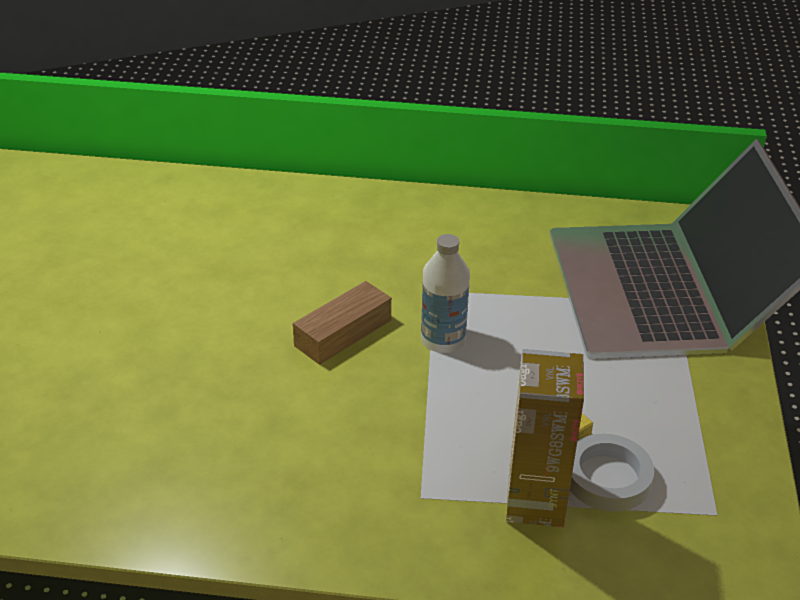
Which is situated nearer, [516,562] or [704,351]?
[516,562]

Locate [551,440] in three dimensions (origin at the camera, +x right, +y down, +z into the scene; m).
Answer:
(0.170, 0.158, 1.294)

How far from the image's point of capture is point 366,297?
5.421 feet

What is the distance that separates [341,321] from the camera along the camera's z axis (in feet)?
5.28

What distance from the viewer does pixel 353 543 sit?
1.36m

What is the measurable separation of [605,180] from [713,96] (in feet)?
6.17

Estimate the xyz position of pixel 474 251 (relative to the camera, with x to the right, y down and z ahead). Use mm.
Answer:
(117, -76, 1813)

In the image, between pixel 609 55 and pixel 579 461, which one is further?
pixel 609 55

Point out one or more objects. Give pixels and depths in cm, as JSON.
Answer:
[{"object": "bottle", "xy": [445, 298], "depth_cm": 156.3}]

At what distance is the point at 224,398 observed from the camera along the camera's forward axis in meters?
1.55

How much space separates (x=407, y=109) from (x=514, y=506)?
772 millimetres

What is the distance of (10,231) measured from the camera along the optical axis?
1.84 metres

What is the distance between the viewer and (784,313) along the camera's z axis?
2811mm

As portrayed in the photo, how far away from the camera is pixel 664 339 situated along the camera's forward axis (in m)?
1.64

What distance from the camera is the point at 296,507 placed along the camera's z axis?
1.40m

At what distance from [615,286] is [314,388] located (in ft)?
1.60

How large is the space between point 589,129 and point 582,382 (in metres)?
0.71

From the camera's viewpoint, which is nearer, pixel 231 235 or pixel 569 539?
pixel 569 539
